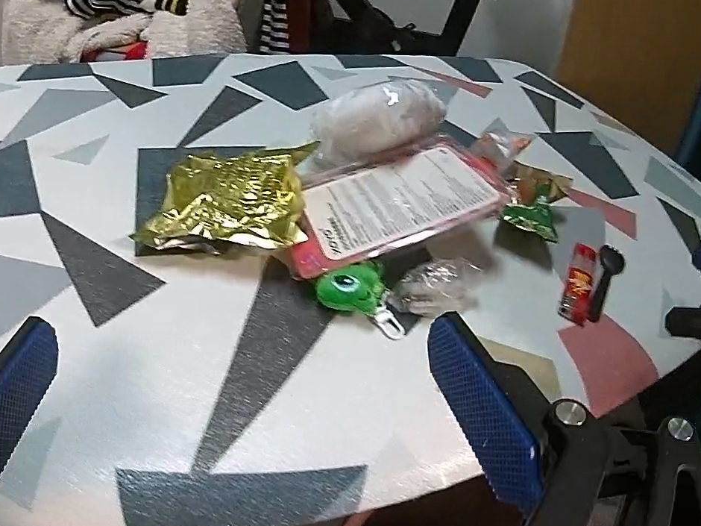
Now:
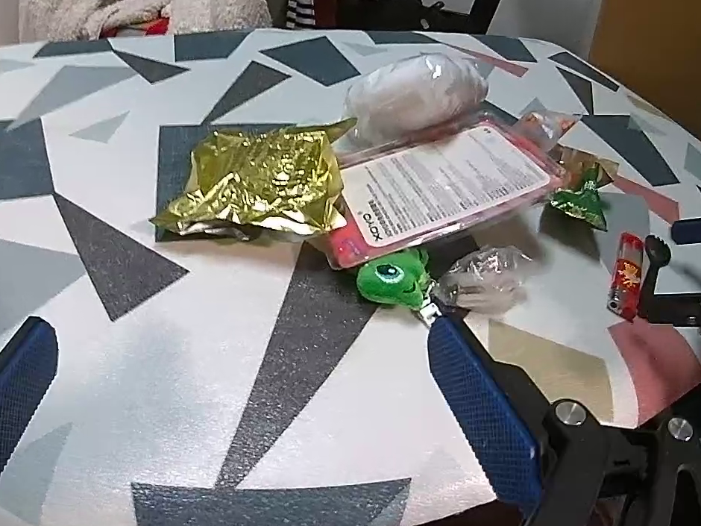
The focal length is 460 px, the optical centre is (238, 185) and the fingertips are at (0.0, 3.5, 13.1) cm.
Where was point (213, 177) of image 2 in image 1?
[187, 197]
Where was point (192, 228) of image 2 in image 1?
[167, 244]
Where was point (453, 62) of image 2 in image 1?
[411, 88]
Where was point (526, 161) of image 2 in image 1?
[478, 179]
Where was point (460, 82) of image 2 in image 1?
[416, 107]
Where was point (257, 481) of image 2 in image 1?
[227, 466]
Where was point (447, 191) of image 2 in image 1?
[402, 208]
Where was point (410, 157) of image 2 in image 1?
[370, 177]
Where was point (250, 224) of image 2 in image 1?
[221, 240]
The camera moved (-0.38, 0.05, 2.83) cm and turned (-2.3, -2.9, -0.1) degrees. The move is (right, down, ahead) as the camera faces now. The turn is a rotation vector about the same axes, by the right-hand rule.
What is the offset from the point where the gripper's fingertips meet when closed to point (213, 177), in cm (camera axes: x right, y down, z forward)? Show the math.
In image 1: (187, 197)
Lens distortion: small
With the camera's turn undone = (187, 197) rotated by (2.3, 2.9, 0.1) degrees = (210, 178)
Parallax in x = 210 − 213 = -3 px, too small to triangulate
Depth by eye ≈ 29.1 cm
Right of the camera = (x − centre x) × depth / focal length = (213 − 238) × 29.1 / 460 = -1.6 cm
Down from the camera = (y − centre y) × depth / focal length = (177 − 185) × 29.1 / 460 = -0.5 cm
Offset = (right, down, depth) − fingertips = (-1.6, -0.5, 29.1) − (0.0, 3.5, 13.1) = (-1.6, -4.0, 16.0) cm
Between the fingers? no
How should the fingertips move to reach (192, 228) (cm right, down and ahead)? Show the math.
In image 1: (167, 244)
Lens distortion: small
With the camera's turn undone = (167, 244) rotated by (2.3, 2.9, 0.1) degrees = (191, 225)
Parallax in y = 225 − 228 = -3 px, too small to triangulate
Depth by eye ≈ 27.2 cm
Right of the camera = (x − centre x) × depth / focal length = (192 − 238) × 27.2 / 460 = -2.7 cm
Down from the camera = (y − centre y) × depth / focal length = (228 − 185) × 27.2 / 460 = 2.5 cm
Offset = (right, down, depth) − fingertips = (-2.7, 2.5, 27.2) − (0.0, 3.5, 13.1) = (-2.7, -1.0, 14.1) cm
Between the fingers? no
